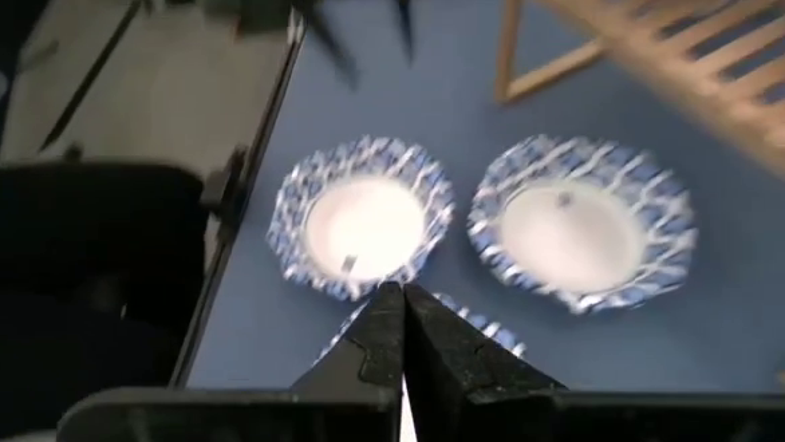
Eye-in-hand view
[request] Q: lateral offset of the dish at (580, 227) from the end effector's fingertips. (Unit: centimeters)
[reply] 18.7 cm to the right
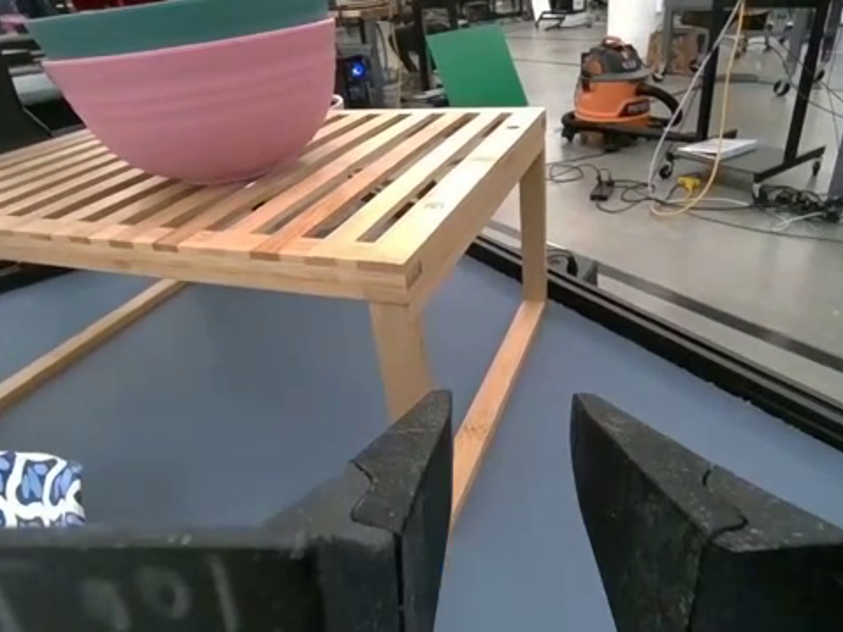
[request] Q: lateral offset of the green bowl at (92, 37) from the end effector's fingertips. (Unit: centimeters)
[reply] 18.0 cm to the left
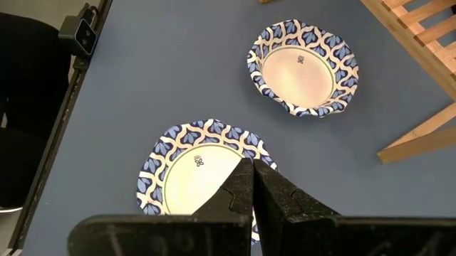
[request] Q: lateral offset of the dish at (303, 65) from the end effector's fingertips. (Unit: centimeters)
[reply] 11.1 cm to the right
